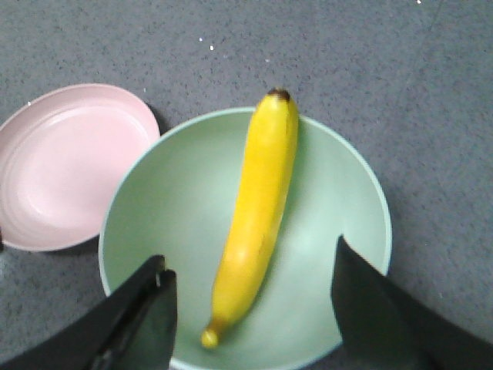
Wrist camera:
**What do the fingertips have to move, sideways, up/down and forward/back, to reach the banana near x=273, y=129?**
0.016 m to the right, 0.008 m up, 0.166 m forward.

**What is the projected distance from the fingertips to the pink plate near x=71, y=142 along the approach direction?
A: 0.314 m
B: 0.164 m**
A

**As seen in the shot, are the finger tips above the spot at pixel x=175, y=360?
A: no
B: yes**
B

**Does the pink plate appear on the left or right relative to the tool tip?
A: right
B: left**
B

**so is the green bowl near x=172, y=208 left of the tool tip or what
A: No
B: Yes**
B

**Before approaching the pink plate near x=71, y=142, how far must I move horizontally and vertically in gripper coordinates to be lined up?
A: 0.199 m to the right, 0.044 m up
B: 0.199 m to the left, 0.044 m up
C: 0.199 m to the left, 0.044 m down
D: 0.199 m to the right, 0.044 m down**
C

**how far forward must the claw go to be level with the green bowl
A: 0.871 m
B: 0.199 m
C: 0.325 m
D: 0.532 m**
B

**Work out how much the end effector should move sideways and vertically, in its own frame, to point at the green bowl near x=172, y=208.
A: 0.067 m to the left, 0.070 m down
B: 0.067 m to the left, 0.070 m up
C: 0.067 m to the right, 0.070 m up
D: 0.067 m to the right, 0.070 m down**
A

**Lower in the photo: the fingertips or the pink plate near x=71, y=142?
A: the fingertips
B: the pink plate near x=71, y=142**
A

